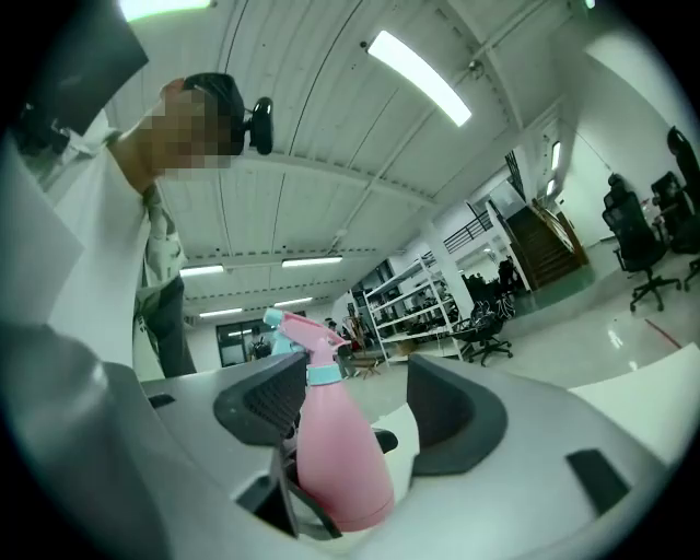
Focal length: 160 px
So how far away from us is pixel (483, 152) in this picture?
6.4 feet.
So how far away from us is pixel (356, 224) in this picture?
9.7 feet.
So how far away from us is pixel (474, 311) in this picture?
7.2 feet.
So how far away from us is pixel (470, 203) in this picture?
12.1 feet.
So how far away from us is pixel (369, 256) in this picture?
13.3 feet.
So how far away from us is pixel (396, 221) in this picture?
10.8 feet.
